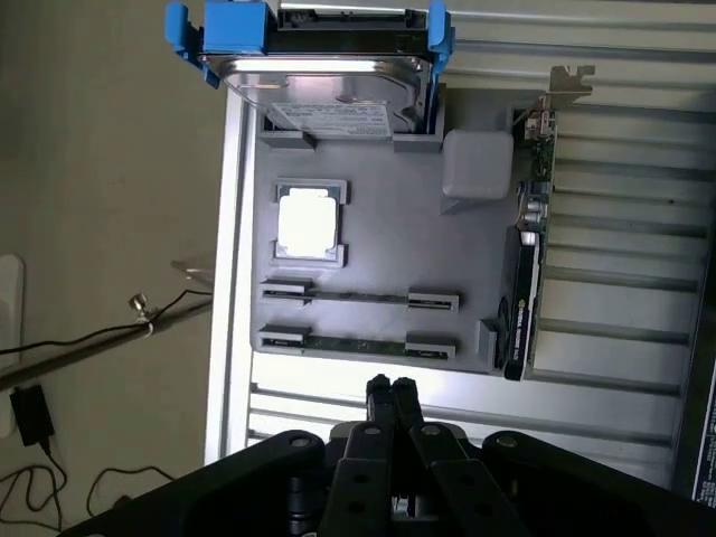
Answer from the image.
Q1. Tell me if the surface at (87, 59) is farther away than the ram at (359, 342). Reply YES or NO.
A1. YES

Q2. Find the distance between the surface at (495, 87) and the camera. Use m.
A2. 0.318 m

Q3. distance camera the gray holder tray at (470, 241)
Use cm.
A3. 32.2 cm

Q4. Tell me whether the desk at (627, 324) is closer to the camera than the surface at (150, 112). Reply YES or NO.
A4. YES

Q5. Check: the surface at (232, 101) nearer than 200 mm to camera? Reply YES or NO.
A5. NO

